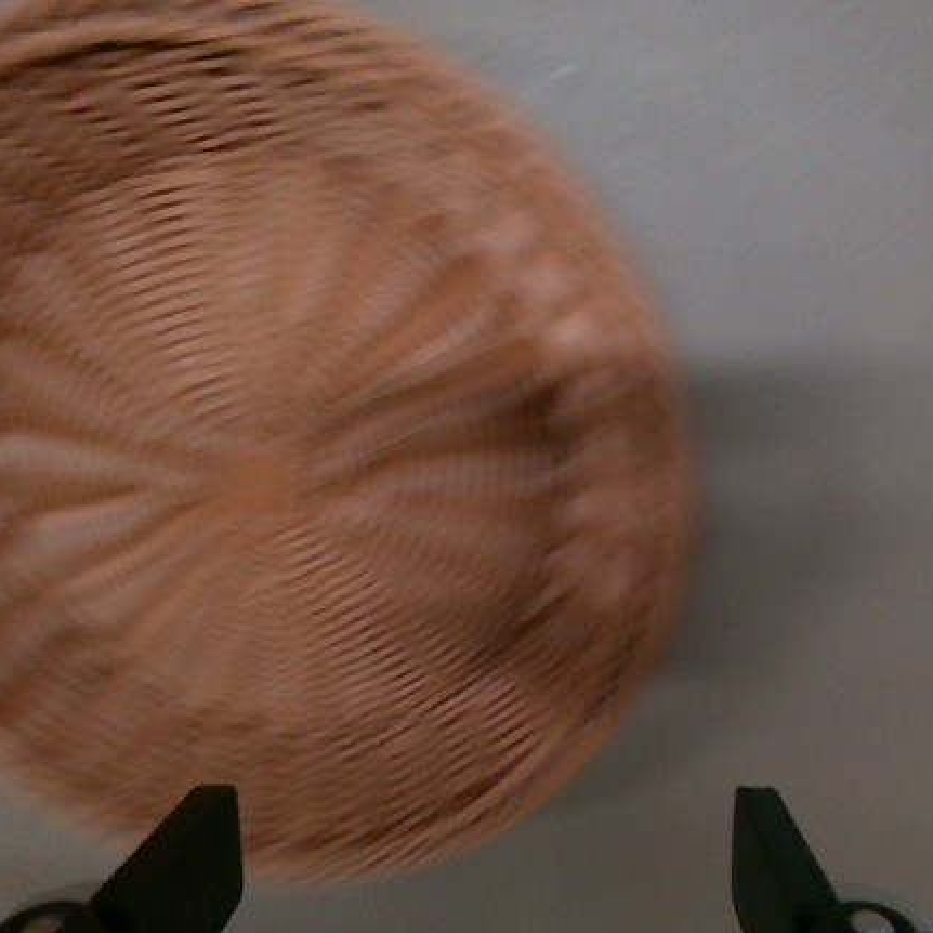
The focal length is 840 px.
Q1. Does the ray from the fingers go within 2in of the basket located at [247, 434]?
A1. Nope.

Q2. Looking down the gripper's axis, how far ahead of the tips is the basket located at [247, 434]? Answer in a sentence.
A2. The forward offset of the basket located at [247, 434] from the gripper's fingertips along the approach axis is 155mm.

